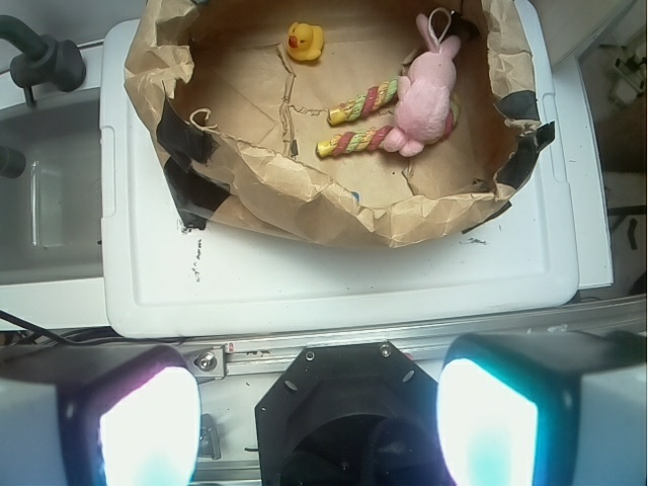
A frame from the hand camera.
In terms of distance from the camera, does the point at x=174, y=236 exceed the point at x=145, y=44?
yep
i need the depth for the point at x=465, y=260
approximately 286 mm
Depth estimate for the white lid at x=335, y=273, please.
approximately 288 mm
what is distance of the duck at x=304, y=43 to the camera
approximately 291 mm
What depth would a depth sensor at the camera report for the point at x=171, y=288?
approximately 293 mm
